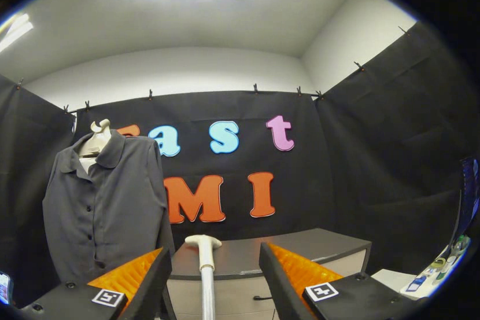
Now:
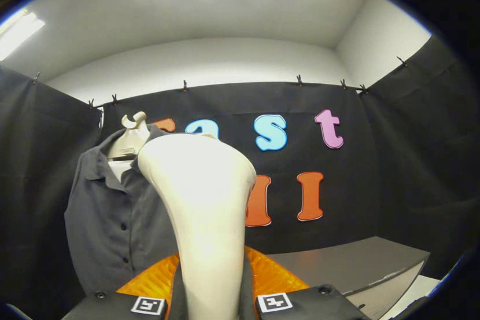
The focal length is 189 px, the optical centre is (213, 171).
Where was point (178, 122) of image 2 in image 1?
[143, 128]
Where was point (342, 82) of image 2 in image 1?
[298, 89]
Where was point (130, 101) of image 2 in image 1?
[101, 108]
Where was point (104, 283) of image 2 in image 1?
[72, 260]
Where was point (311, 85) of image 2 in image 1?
[266, 93]
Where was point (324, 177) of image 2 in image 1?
[274, 177]
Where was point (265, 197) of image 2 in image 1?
[218, 195]
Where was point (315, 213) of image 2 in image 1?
[267, 210]
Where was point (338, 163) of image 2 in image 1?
[288, 164]
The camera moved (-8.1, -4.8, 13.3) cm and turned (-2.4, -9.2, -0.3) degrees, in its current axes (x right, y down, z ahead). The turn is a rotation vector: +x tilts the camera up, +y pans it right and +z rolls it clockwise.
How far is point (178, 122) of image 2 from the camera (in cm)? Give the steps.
In image 1: (143, 128)
Lens distortion: too large to triangulate
Depth by eye: about 126.4 cm
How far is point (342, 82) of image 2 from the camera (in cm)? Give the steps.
In image 1: (298, 89)
Lens distortion: too large to triangulate
Depth by eye: about 118.0 cm
